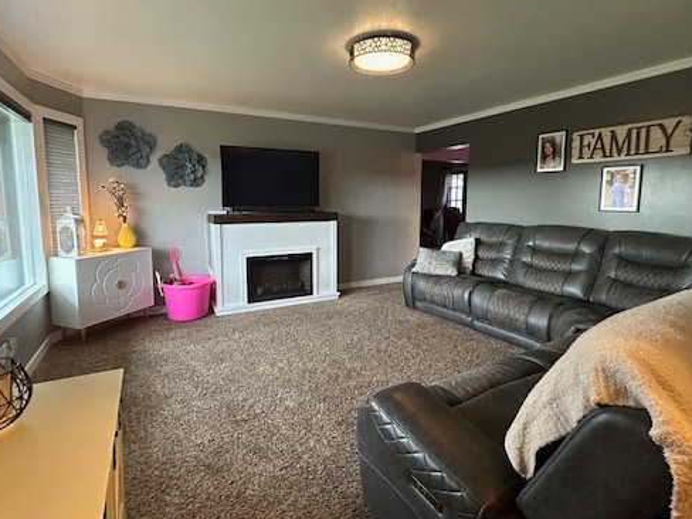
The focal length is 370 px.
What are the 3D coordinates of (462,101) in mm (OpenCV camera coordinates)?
(1280, -1740, 3926)

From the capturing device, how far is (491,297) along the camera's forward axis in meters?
3.27

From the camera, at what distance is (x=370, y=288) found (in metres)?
5.12

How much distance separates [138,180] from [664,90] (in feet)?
15.9

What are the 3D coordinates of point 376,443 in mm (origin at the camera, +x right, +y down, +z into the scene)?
(105, 627, 1307)

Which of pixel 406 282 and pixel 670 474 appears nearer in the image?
pixel 670 474

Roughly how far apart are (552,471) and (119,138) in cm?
416

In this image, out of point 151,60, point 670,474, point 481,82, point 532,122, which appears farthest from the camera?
point 532,122

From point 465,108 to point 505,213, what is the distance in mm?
1324

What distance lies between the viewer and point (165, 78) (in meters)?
3.12

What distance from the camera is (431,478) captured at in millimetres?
1020

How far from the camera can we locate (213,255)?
3.95m

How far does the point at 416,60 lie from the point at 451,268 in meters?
2.08

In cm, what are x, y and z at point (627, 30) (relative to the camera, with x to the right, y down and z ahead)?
(179, -146, 226)

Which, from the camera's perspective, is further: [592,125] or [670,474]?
[592,125]

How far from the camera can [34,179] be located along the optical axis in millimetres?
2912

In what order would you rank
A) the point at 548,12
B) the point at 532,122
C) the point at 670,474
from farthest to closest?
the point at 532,122
the point at 548,12
the point at 670,474

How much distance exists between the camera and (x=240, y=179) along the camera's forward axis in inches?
160

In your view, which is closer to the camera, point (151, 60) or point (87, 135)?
point (151, 60)

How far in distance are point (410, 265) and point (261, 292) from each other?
1.73 metres

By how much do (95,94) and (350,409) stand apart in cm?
368

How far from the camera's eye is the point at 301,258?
4.42m

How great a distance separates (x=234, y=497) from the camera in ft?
5.19
